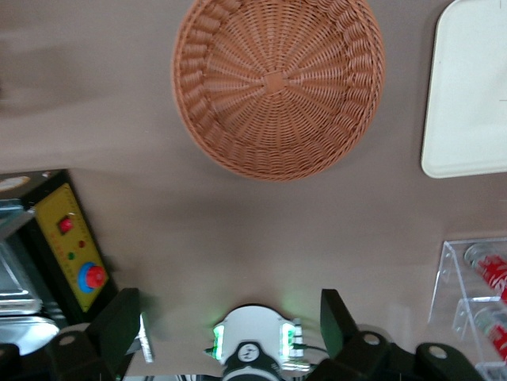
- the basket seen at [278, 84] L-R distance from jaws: right by 0.05 m
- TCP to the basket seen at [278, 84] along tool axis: 0.33 m
